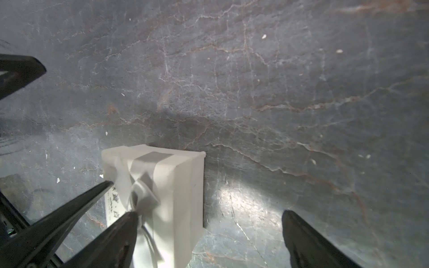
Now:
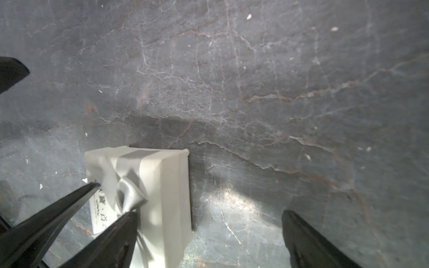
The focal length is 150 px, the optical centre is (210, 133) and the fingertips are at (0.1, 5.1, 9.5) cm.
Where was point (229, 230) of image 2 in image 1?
[238, 227]
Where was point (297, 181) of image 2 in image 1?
[303, 183]
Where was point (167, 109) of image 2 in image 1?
[185, 113]
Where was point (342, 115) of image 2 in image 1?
[345, 126]
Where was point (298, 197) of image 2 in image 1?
[304, 198]
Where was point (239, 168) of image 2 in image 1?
[250, 170]
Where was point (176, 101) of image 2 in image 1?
[194, 107]
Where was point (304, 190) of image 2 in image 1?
[309, 191]
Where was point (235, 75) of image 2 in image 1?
[249, 86]
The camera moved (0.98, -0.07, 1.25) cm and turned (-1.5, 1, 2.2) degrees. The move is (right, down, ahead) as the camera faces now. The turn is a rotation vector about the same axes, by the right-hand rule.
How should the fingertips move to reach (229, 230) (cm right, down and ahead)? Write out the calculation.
Same point in image 1: (238, 227)
Lens distortion: small
Without the rotation = (238, 227) rotated by (1.5, -1, -2.2) degrees = (238, 220)
Disparity in y = 220 - 230 = -10 px
Pixels from centre = 220 - 133 = 87 px
Depth = (focal length * move down - pixels from centre * move ahead) / disparity = (150 * (-0.07) - 87 * 1.25) / (-10) = (-10.5 - 108.75) / (-10) = -119.25 / (-10) = 11.9 cm
Right of the camera ≈ 1.5 cm
Down from the camera ≈ 7.2 cm
From the fingertips = (right, down, depth) - fingertips = (1.5, 7.2, 11.9) - (0.1, 5.1, 9.5) = (1.4, 2.1, 2.4) cm
Between the fingers? no
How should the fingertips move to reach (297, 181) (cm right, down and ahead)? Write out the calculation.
Same point in image 1: (303, 183)
Lens distortion: small
Without the rotation = (303, 183) rotated by (1.5, -1, -2.2) degrees = (300, 175)
Disparity in y = 175 - 181 = -6 px, too small to triangulate
Depth by eye ≈ 9.4 cm
Right of the camera ≈ 5.5 cm
Down from the camera ≈ 2.8 cm
From the fingertips = (right, down, depth) - fingertips = (5.5, 2.8, 9.4) - (0.1, 5.1, 9.5) = (5.4, -2.3, -0.1) cm
Between the fingers? no
